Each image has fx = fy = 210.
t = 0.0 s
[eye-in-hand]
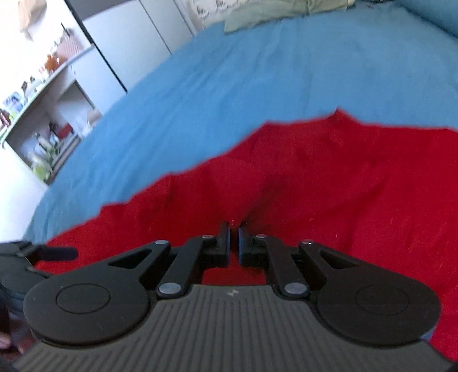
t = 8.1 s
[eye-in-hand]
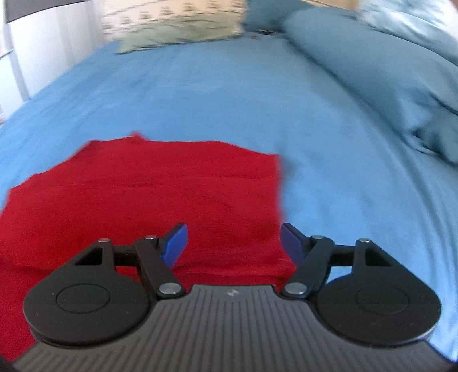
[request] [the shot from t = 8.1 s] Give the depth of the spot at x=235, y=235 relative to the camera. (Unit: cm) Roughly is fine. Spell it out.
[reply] Twenty-one centimetres
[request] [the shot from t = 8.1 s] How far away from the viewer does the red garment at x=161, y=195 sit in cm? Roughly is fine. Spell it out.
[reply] Twenty-five centimetres
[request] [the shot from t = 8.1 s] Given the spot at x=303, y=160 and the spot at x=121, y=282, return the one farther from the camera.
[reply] The spot at x=303, y=160
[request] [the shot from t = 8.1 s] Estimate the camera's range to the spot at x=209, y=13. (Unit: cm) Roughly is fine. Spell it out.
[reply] One hundred five centimetres
